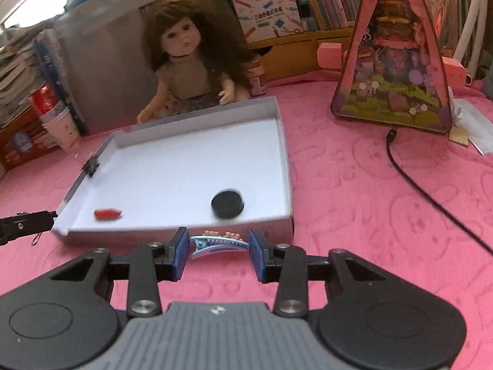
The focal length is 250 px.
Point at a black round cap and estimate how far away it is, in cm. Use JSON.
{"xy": [227, 204], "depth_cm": 25.9}
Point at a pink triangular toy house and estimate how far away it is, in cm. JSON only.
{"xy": [391, 55], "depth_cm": 24.0}
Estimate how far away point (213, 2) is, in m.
0.43
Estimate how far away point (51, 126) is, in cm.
48.6
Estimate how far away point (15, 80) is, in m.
0.46
